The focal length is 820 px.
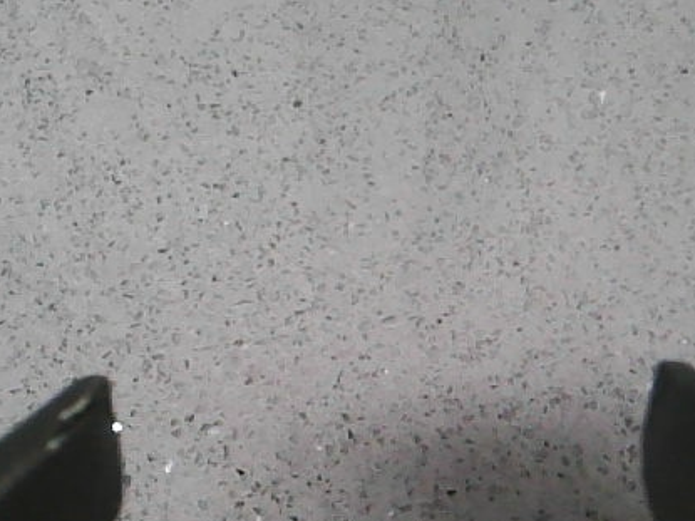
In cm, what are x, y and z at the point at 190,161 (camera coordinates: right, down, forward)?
(-5.5, -3.4, 28.8)

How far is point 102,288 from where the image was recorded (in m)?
0.266

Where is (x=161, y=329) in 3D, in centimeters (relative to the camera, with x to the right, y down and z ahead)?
(-5.8, 2.1, 26.1)

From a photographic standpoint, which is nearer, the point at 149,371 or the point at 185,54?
the point at 149,371

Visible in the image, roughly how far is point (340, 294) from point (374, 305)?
11mm

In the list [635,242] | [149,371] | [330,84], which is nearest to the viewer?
[149,371]

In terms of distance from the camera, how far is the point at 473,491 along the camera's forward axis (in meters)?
0.241

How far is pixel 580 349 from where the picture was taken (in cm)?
26.0

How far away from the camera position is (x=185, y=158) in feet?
0.946

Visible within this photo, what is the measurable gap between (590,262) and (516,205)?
3.1 centimetres

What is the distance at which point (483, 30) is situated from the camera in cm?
31.7

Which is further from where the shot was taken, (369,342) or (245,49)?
(245,49)

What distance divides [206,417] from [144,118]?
0.112m

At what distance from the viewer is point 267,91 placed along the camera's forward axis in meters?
0.302

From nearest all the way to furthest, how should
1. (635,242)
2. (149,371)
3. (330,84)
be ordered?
(149,371) < (635,242) < (330,84)

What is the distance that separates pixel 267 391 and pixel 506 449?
0.240 ft

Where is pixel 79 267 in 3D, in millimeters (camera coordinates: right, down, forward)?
(-86, 2, 269)

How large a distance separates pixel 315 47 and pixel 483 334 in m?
0.128

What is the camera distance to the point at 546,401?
0.829 ft

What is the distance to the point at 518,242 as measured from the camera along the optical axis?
276mm

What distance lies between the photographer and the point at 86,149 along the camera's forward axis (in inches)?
11.37

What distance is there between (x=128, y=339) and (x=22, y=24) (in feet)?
0.450
